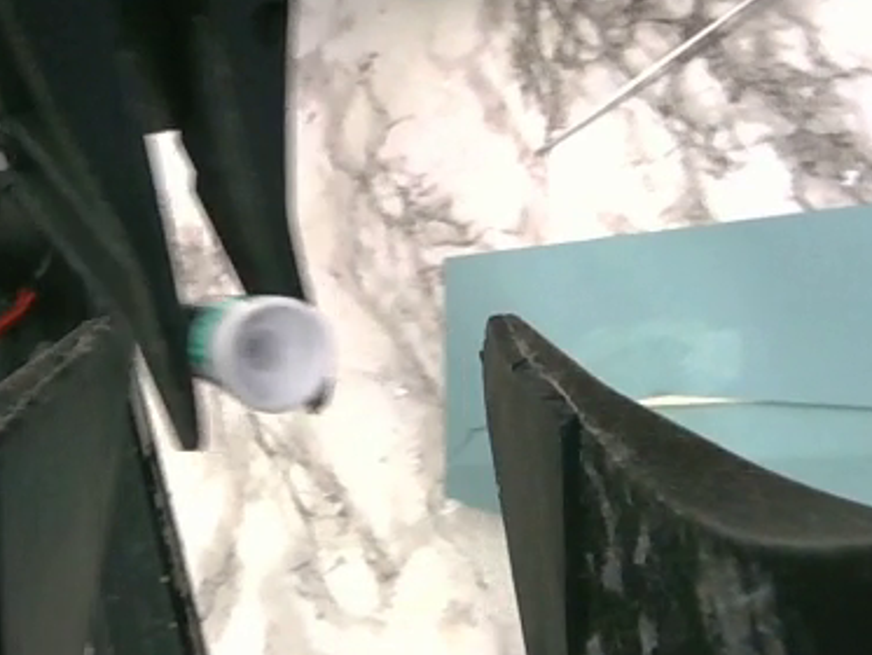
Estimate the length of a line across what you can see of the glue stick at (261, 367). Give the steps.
True size ≈ 1.9 cm
Edge pixels: (261, 298), (261, 410)
Size in pixels = 410 - 298 = 112 px
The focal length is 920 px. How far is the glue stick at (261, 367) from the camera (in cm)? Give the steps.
Depth = focal length * true size / size in pixels = 920 * 1.9 / 112 = 15.6 cm
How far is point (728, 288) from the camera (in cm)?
43.5
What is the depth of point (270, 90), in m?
0.176
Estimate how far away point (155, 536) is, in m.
0.530
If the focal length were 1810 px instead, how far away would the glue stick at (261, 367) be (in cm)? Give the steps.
Depth = focal length * true size / size in pixels = 1810 * 1.9 / 112 = 30.7 cm
